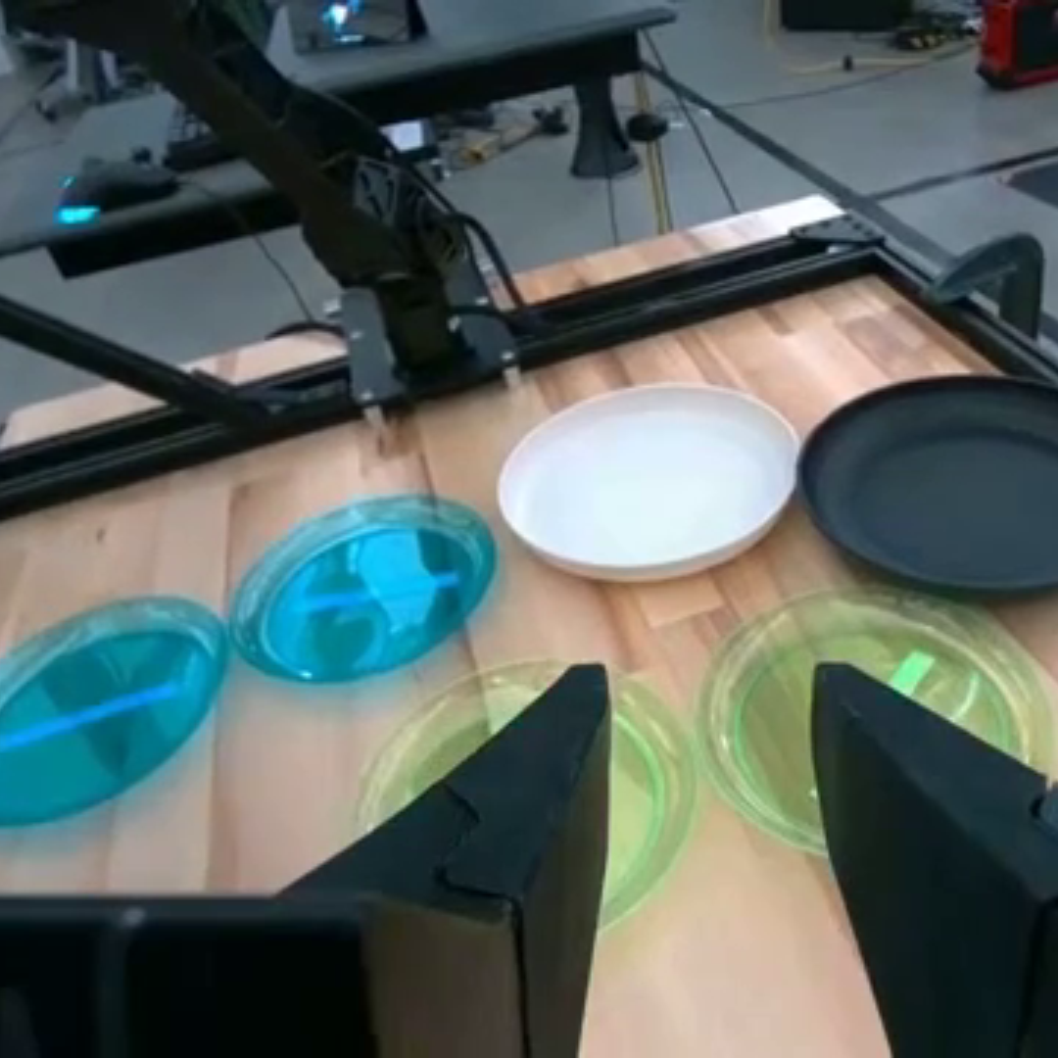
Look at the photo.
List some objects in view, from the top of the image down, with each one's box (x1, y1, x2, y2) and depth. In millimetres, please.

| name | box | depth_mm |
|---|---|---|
| black computer mouse | [59, 156, 179, 223] | 1016 |
| white plate | [497, 385, 799, 582] | 597 |
| blue transparent plate | [232, 497, 497, 685] | 552 |
| green transparent plate | [697, 591, 1052, 852] | 437 |
| green transparent plate | [359, 661, 697, 929] | 419 |

